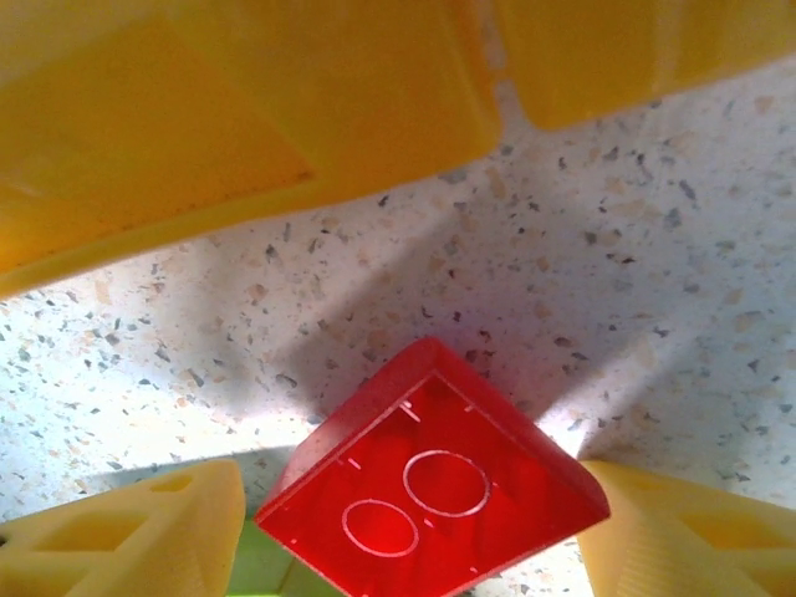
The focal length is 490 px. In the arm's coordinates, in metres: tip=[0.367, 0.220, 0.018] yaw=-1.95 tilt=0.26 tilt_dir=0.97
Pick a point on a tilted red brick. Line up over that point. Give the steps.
Tilted red brick: pixel (428, 491)
Going straight down, the gripper lands at: (407, 484)
Offset right in the image: about 0.007 m
Offset up in the image: about 0.014 m
Image right, in the arm's axes = (cos(yaw), sin(yaw)) = (cos(-1.95), sin(-1.95)) = (-0.370, -0.929)
Image up, in the arm's axes = (-sin(yaw), cos(yaw)) = (0.929, -0.370)
Move = offset right * image right + offset up * image up = 0.007 * (-0.370, -0.929) + 0.014 * (0.929, -0.370) = (0.010, -0.012) m
Goal = tip + move = (0.367, 0.220) + (0.010, -0.012) = (0.377, 0.208) m
Length of the move = sqrt(0.010^2 + (-0.012)^2) = 0.016 m
Lined up before moving (within 0.02 m)? 0.016 < 0.02, so yes
